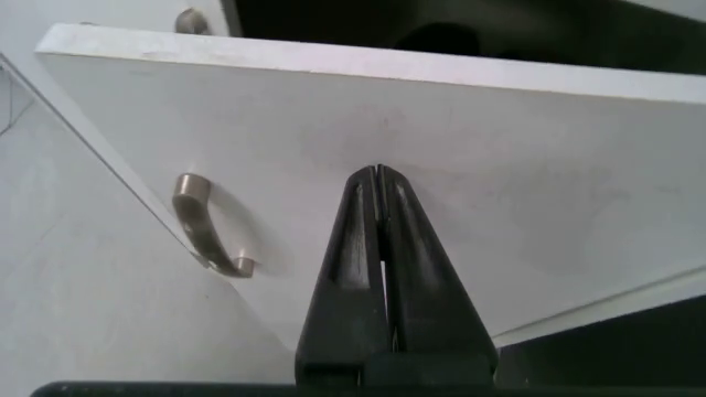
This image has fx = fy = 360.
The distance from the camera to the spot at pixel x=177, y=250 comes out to 91.8cm.
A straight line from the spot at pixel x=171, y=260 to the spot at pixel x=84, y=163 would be 37.4cm long.
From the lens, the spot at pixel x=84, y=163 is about 96.9cm away.
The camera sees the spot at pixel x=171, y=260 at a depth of 90.4cm.
